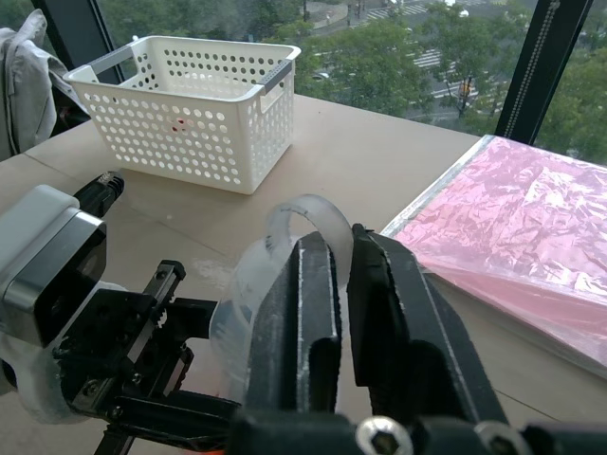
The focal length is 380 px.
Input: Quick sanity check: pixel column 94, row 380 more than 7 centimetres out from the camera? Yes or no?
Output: Yes.
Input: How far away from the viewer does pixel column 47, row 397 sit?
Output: 14.9 centimetres.
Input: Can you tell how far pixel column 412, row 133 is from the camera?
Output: 55.8 centimetres.
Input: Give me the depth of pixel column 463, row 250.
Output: 36.8 centimetres.
